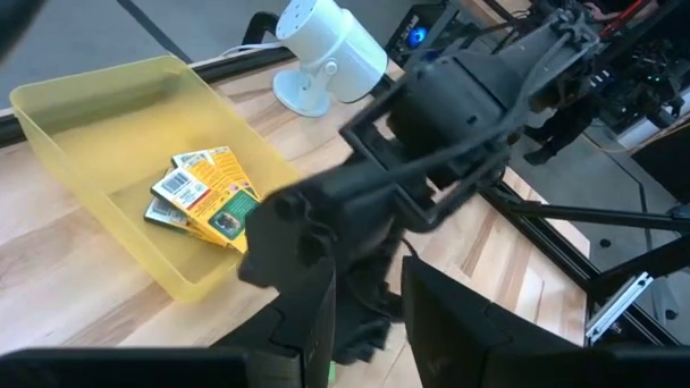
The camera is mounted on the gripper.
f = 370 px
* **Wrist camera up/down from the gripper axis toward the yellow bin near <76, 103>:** up
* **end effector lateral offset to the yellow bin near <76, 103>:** left by 0.290 m
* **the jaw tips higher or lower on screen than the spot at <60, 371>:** higher
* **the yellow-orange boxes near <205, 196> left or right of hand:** left
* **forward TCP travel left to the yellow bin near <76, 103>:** 0.304 m
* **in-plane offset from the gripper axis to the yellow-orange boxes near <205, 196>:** left by 0.156 m and down by 0.070 m
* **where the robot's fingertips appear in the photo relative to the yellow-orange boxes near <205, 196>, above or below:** below
